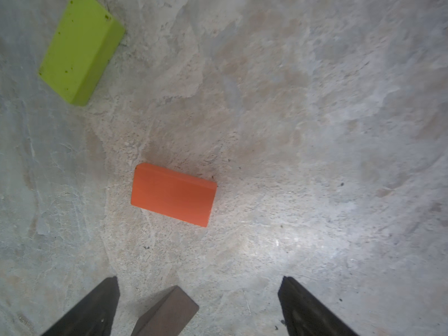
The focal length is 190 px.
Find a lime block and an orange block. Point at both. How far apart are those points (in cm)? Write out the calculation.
Lime block: at (80, 50), depth ≈ 12.2 cm
Orange block: at (174, 194), depth ≈ 13.6 cm
Difference in the image plane ≈ 10.5 cm
Depth difference = 13.6 − 12.2 = 1.4 cm
Total distance = √(difference in the image plane² + depth difference²) = √(10.5² + 1.4²) = 10.6 cm
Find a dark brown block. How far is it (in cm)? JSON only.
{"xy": [167, 312], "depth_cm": 16.9}
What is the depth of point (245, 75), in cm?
12.5
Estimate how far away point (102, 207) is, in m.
0.16
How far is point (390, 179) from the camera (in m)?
0.13
